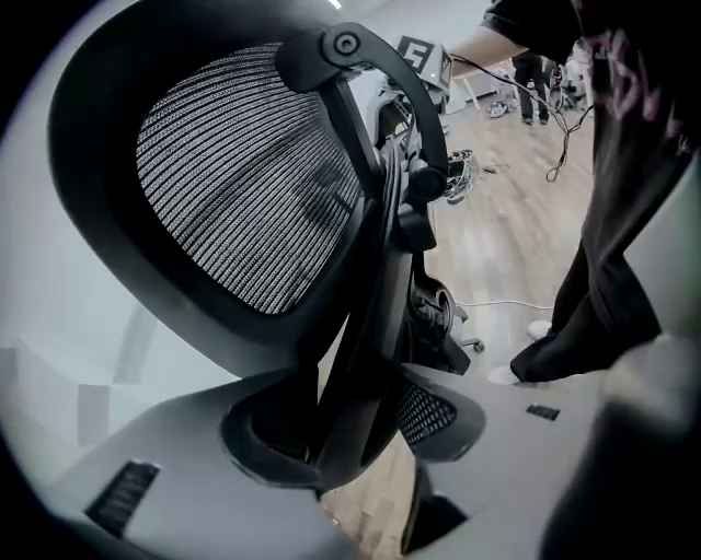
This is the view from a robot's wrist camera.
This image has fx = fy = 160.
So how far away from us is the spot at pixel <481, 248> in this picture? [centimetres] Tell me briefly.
The spot at pixel <481, 248> sits about 99.4 cm away.
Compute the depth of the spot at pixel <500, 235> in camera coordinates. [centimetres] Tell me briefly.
The spot at pixel <500, 235> sits about 93.2 cm away.
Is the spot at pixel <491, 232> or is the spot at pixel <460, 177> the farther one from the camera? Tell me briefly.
That's the spot at pixel <460, 177>.
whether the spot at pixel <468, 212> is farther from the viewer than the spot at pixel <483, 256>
yes
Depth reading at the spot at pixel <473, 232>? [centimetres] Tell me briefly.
Estimated at 108.5 cm.
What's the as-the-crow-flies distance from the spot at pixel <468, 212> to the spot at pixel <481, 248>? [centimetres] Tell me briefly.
My estimate is 40.8 cm.
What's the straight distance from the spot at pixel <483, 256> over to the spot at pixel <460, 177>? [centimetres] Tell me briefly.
It comes to 94.8 cm.
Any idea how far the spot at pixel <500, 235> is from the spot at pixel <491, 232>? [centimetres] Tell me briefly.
Straight line: 7.2 cm.
